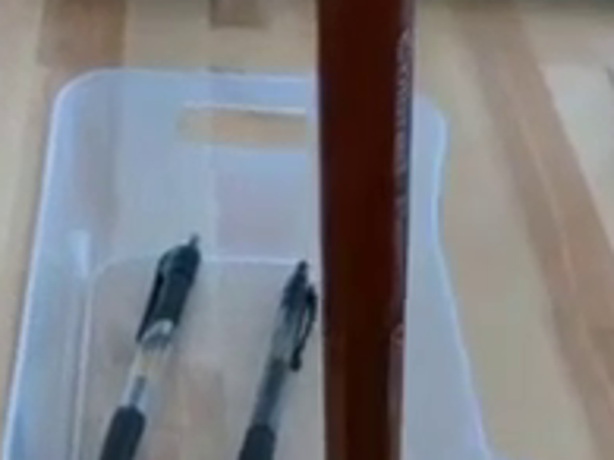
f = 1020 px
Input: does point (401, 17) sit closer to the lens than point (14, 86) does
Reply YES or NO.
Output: YES.
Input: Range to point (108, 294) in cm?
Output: Looks like 40.7cm.
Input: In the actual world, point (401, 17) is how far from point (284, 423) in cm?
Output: It comes to 30.0cm.
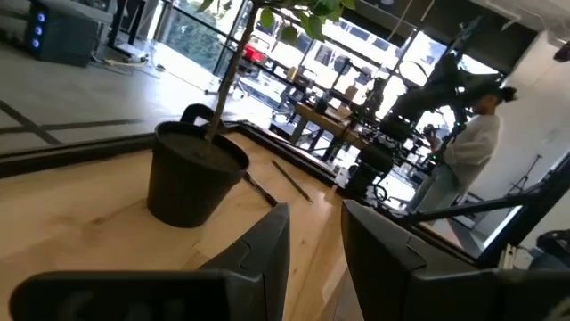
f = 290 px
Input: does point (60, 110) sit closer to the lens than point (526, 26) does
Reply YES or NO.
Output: YES.
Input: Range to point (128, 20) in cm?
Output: Looks like 415.5cm.
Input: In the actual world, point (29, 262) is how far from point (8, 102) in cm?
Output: It comes to 237.3cm.
